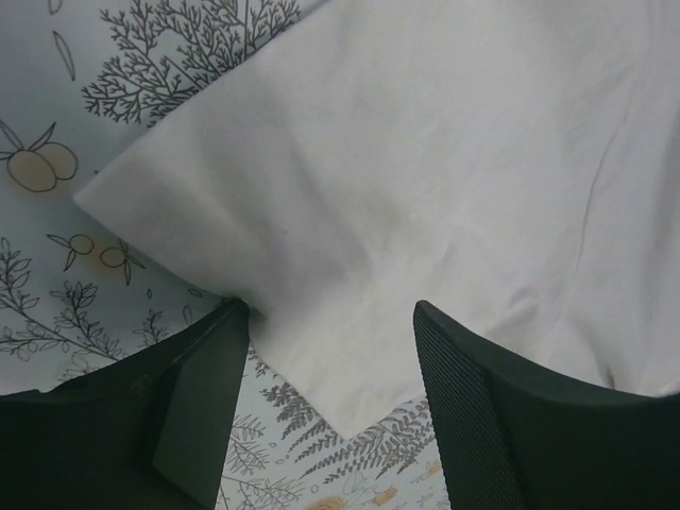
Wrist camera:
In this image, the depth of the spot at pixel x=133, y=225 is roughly 4.7 inches.
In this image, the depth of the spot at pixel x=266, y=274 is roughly 5.9 inches.
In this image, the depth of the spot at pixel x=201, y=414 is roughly 3.9 inches.
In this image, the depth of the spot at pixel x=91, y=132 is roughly 4.1 inches.
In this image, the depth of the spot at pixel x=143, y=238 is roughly 4.8 inches.
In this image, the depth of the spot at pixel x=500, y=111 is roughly 6.2 inches.
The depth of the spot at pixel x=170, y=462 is 3.2 inches.
